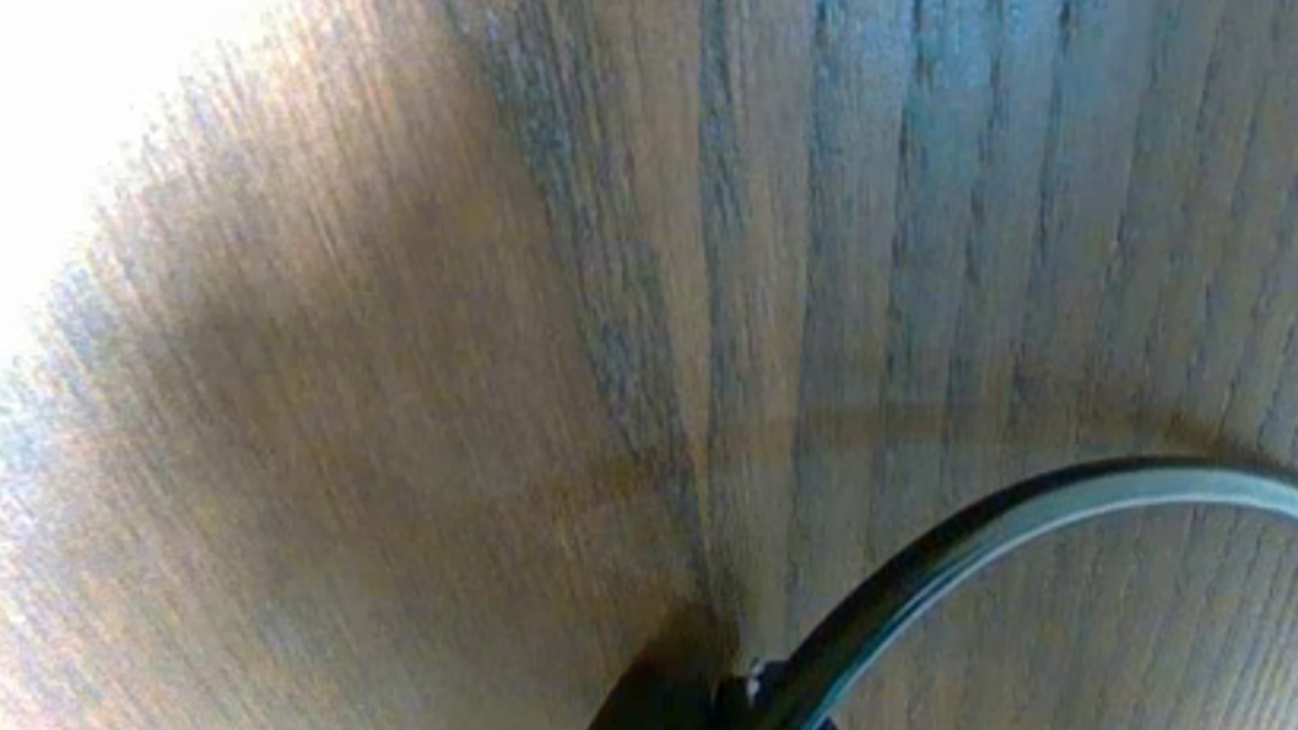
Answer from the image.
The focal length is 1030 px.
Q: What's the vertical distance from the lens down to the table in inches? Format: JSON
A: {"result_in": 2.4}
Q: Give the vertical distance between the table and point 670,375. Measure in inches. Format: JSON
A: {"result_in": 0.0}
